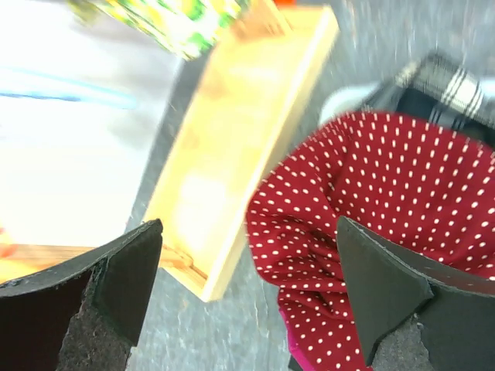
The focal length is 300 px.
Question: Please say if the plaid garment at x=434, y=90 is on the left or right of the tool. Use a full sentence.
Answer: From the hand's current position, the plaid garment is to the right.

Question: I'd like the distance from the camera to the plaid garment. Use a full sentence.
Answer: The z-distance from the camera to the plaid garment is 34.2 centimeters.

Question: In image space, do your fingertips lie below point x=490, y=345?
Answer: No.

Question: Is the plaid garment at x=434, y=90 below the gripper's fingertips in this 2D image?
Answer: No.

